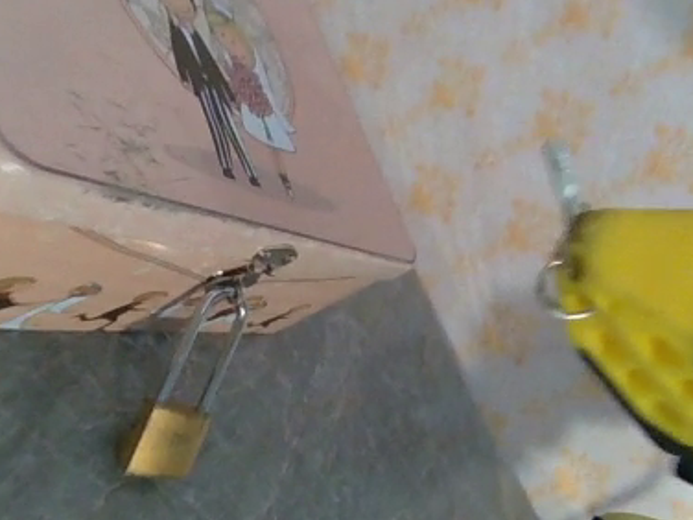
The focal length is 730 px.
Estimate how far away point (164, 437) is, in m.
0.25
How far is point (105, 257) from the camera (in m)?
0.21
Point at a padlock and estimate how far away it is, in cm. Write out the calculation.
Pixel: (161, 449)
Opposite edges: (143, 477), (244, 299)
Apparent size = √((244 − 143)² + (477 − 299)²) = 205 px
Physical size ≈ 7.2 cm
Distance from the camera = focal length × physical size ÷ apparent size = 730 × 7.2 ÷ 205 = 25.6 cm
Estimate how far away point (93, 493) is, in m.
0.24
